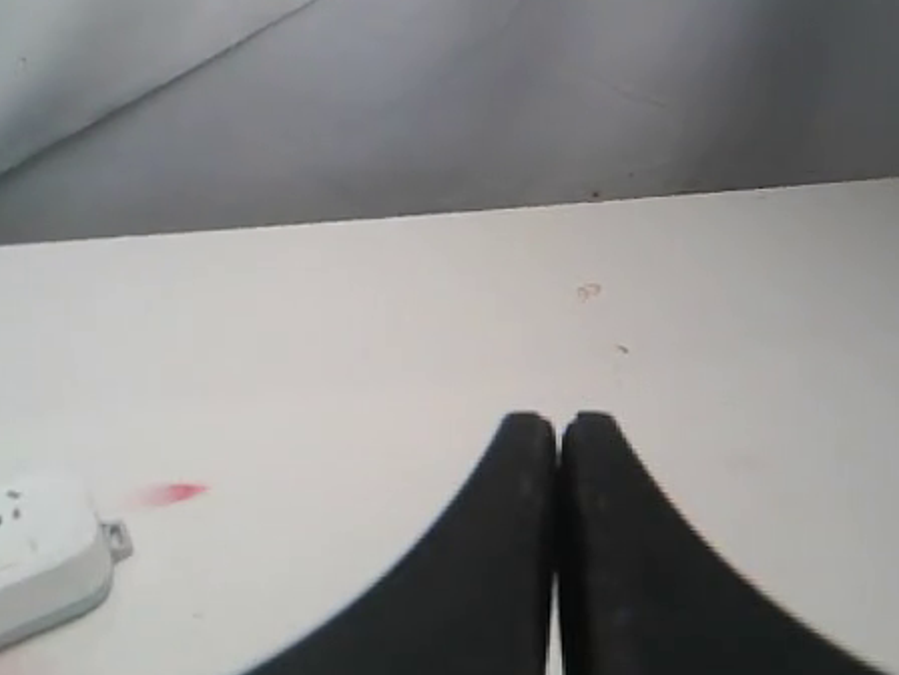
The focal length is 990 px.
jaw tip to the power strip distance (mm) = 319
